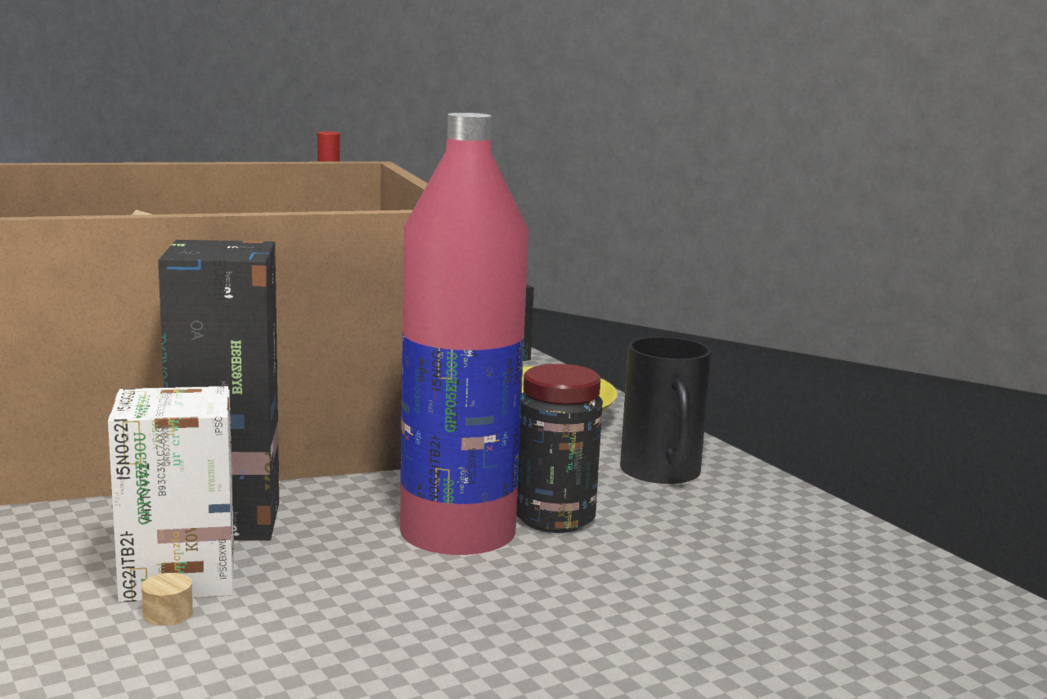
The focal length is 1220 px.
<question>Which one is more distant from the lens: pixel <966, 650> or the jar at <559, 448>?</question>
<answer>jar at <559, 448></answer>
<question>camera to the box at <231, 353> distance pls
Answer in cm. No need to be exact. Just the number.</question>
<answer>85</answer>
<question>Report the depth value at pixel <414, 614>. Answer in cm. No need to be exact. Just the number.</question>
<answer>80</answer>
